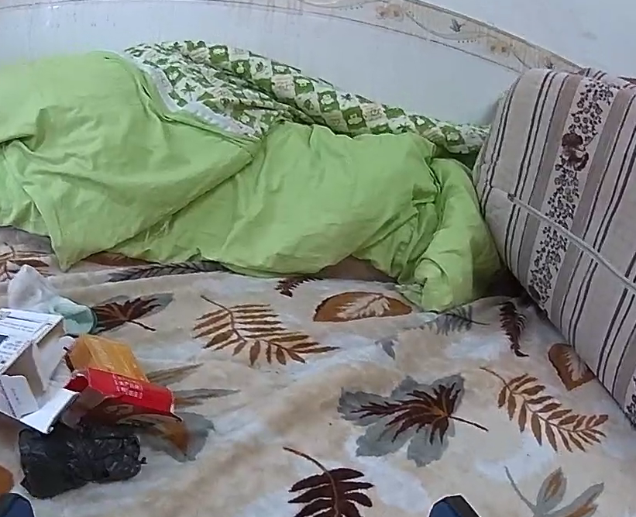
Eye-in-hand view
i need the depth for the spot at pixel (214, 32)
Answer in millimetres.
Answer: The spot at pixel (214, 32) sits about 947 mm away.
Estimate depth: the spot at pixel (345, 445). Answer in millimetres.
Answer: 356 mm.
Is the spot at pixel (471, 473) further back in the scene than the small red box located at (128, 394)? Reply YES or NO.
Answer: YES
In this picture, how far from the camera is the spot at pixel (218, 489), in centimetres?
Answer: Somewhere near 27.8 cm.
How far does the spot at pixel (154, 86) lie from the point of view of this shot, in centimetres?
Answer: Close to 75.0 cm.
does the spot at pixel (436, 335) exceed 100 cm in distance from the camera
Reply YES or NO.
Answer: NO
